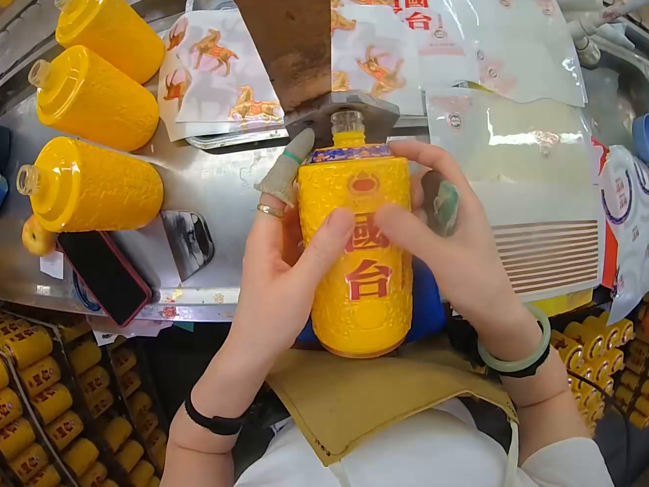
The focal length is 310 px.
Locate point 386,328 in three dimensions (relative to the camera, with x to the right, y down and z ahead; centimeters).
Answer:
(4.8, 6.5, 22.4)

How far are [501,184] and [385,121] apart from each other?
159 mm

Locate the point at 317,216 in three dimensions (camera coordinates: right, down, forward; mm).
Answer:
(-5, -19, 206)

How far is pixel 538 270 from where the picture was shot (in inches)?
12.83

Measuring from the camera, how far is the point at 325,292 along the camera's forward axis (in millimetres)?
226

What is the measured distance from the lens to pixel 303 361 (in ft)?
0.939

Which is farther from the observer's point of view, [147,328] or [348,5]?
[147,328]

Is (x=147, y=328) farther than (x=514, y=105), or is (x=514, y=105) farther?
(x=147, y=328)

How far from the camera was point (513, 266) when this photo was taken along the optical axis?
1.058 feet

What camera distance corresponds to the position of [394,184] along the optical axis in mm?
201

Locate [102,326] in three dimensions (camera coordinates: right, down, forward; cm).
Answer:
(-56.4, 22.7, 60.8)

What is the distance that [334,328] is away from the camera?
0.230m

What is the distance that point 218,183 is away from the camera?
338 millimetres

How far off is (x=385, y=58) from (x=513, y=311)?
0.304 m

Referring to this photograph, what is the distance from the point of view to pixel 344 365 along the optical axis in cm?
26.0

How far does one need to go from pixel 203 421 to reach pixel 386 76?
42.5 cm

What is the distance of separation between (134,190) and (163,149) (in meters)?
0.088

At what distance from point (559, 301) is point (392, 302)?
307 millimetres

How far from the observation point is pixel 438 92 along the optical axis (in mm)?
302

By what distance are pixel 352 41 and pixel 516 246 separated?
32.2 cm
